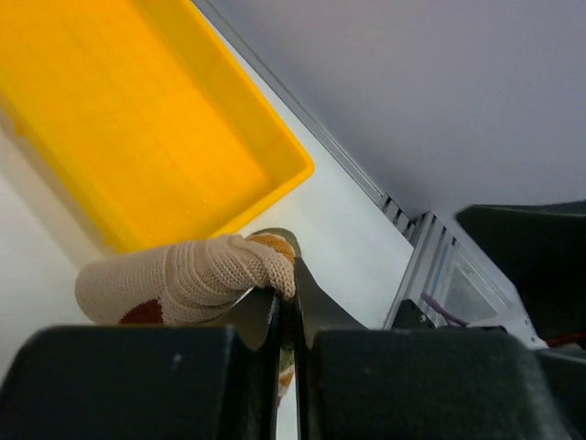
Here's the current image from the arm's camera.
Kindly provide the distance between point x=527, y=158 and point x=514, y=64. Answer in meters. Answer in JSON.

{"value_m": 0.145}

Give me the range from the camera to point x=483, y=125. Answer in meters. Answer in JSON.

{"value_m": 0.546}

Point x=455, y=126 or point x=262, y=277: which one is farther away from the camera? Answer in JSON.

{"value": "point x=455, y=126"}

